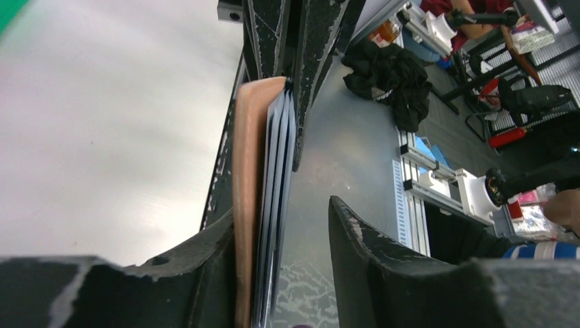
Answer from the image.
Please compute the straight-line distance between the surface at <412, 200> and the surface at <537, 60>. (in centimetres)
424.2 cm
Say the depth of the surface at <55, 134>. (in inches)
14.9 in
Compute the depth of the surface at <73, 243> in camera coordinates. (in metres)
0.351 m
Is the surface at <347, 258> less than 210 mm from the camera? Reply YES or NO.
YES
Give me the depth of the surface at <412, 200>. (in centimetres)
79.6 cm
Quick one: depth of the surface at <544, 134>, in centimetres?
371.8 cm
